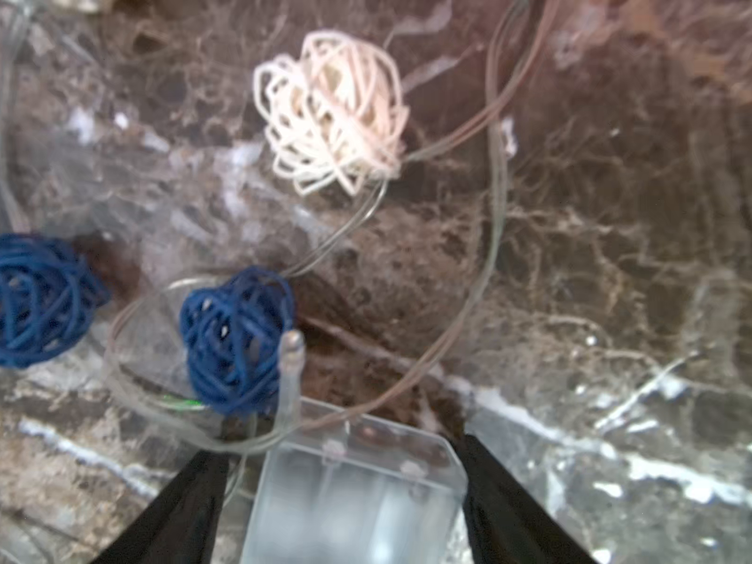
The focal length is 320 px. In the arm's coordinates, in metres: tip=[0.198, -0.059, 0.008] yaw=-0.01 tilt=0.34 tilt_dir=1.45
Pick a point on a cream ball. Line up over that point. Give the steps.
Cream ball: at (331, 107)
Going straight down, the gripper lands at: (340, 452)
Offset right in the picture ~ -0.003 m
Offset up in the picture ~ 0.090 m
Picture right, in the arm's axes = (cos(yaw), sin(yaw)) = (cos(-0.01), sin(-0.01)) = (1.000, -0.010)
Picture up, in the arm's axes = (-sin(yaw), cos(yaw)) = (0.010, 1.000)
Move = offset right * picture right + offset up * picture up = -0.003 * (1.000, -0.010) + 0.090 * (0.010, 1.000) = (-0.002, 0.090) m
Target = tip + move = (0.198, -0.059) + (-0.002, 0.090) = (0.196, 0.031) m
Distance to move = sqrt((-0.002)**2 + 0.090**2) = 0.090 m
Lined up to begin with (within 0.02 m)? 0.090 >= 0.02, so no
